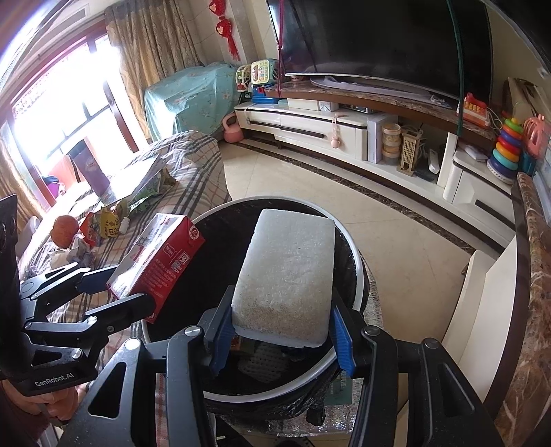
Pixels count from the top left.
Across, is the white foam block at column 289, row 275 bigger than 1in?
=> Yep.
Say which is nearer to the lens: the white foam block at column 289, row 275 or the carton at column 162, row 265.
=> white foam block
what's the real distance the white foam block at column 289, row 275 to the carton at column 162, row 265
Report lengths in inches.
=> 3.8
